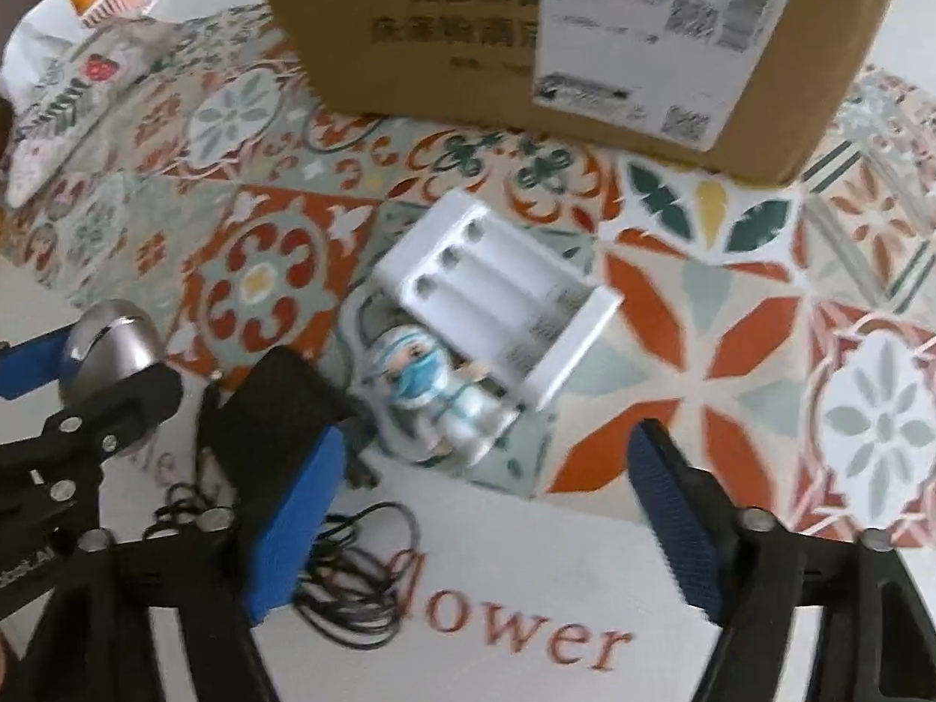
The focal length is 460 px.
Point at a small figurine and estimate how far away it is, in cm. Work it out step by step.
Position in the image: (463, 418)
Endpoints: (385, 333), (491, 446)
Apparent size = sqrt((491 - 385)^2 + (446 - 333)^2) = 155 px
Actual size ≈ 5.0 cm
Depth = focal length * actual size / apparent size = 460 * 5.0 / 155 = 14.8 cm
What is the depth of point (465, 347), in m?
0.154
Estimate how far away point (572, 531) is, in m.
0.138
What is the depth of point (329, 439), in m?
0.099
